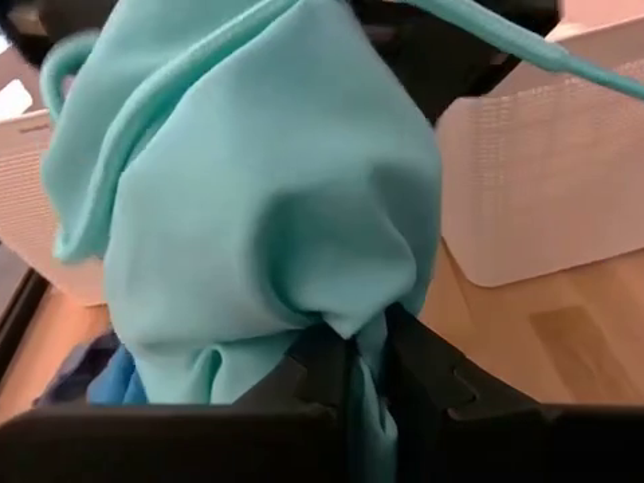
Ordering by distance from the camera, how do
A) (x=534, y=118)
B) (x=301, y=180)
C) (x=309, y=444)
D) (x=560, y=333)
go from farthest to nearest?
1. (x=560, y=333)
2. (x=534, y=118)
3. (x=301, y=180)
4. (x=309, y=444)

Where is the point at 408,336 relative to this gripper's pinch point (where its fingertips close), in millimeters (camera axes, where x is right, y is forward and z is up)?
(6, -27, 2)

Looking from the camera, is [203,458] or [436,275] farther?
[436,275]

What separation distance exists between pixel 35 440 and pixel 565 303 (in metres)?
0.394

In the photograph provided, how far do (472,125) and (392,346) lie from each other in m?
0.219

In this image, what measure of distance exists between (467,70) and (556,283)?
0.292 metres

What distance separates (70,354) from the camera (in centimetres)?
38.7

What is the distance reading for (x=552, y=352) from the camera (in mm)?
330

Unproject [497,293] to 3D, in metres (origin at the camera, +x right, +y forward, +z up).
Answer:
(0.153, 0.379, -0.045)

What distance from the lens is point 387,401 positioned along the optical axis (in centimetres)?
8.3

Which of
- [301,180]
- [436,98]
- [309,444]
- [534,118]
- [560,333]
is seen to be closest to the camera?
[309,444]

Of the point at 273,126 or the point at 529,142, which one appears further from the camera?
the point at 529,142

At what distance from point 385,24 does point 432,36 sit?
1.6 cm

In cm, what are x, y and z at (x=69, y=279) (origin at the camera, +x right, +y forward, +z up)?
(-25.3, 43.1, -3.8)

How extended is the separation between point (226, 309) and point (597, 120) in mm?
272

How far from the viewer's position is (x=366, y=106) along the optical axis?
9.1cm

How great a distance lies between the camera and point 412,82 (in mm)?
151

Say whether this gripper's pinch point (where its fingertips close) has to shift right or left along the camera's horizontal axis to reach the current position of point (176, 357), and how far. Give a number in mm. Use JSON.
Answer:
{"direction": "left", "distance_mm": 45}

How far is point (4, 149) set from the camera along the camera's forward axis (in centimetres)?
31.4

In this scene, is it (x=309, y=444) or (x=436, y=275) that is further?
(x=436, y=275)

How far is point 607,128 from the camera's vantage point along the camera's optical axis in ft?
0.890

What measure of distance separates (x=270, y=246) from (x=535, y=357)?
1.016ft

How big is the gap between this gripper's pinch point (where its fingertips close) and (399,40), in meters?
0.096

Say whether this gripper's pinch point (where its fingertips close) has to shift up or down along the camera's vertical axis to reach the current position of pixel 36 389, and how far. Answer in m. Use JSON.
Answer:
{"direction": "down", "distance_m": 0.119}

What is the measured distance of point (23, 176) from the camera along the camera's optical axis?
333mm

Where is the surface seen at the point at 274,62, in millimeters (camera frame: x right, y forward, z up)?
(-10, 88, 36)

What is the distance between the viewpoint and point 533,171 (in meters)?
0.289
